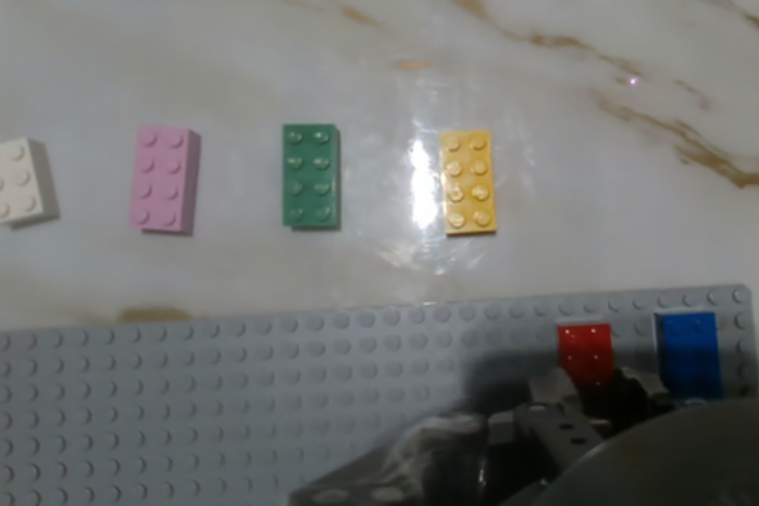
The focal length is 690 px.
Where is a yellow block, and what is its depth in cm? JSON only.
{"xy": [468, 182], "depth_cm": 21.7}
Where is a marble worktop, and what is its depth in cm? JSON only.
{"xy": [614, 49], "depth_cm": 22.8}
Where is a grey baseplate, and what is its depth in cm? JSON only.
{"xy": [203, 400], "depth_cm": 21.3}
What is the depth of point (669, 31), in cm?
22.9
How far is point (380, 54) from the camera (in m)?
0.225
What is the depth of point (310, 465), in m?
0.212
